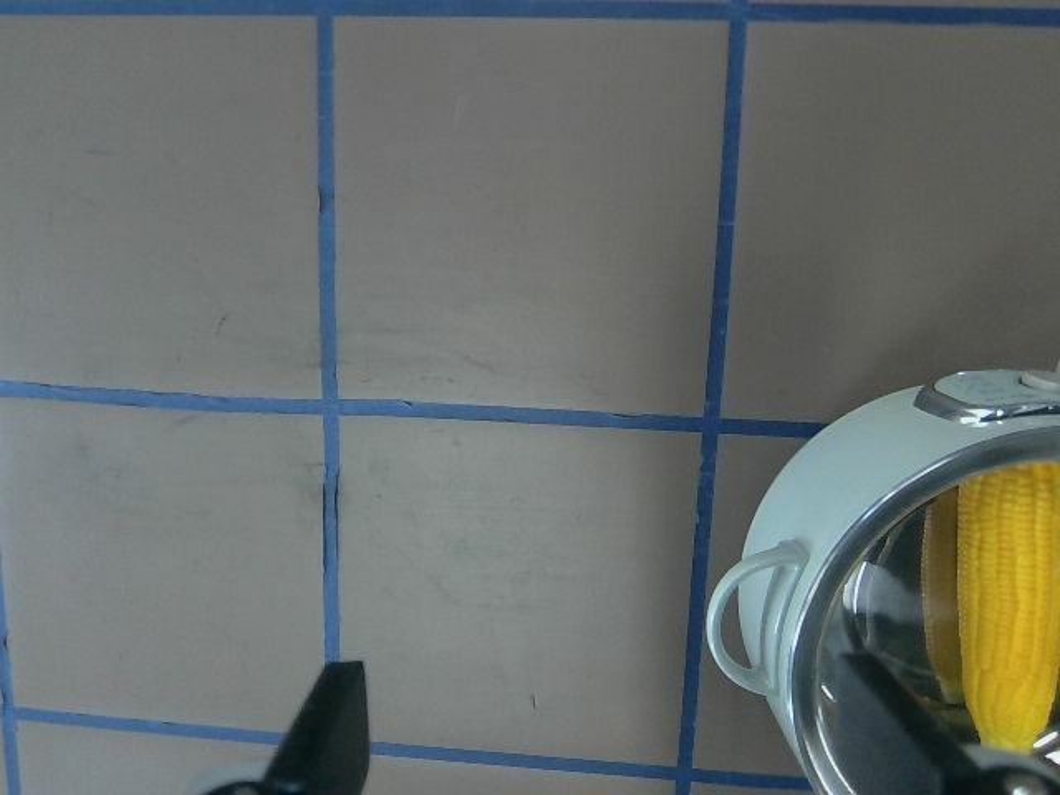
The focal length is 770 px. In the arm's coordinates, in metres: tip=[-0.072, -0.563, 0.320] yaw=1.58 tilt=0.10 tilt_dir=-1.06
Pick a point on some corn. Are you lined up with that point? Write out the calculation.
Corn: pixel (1006, 505)
Where the gripper would land: (598, 414)
Offset right in the image ≈ 0.202 m
Offset up in the image ≈ -0.029 m
Image right, in the arm's axes = (cos(yaw), sin(yaw)) = (cos(1.58), sin(1.58)) = (-0.009, 1.000)
Image up, in the arm's axes = (-sin(yaw), cos(yaw)) = (-1.000, -0.009)
Move = offset right * image right + offset up * image up = 0.202 * (-0.009, 1.000) + (-0.029) * (-1.000, -0.009) = (0.027, 0.202) m
Goal = tip + move = (-0.072, -0.563) + (0.027, 0.202) = (-0.045, -0.361) m
Distance to move = sqrt(0.027^2 + 0.202^2) = 0.204 m
Lined up (within 0.02 m)? 0.204 >= 0.02, so no
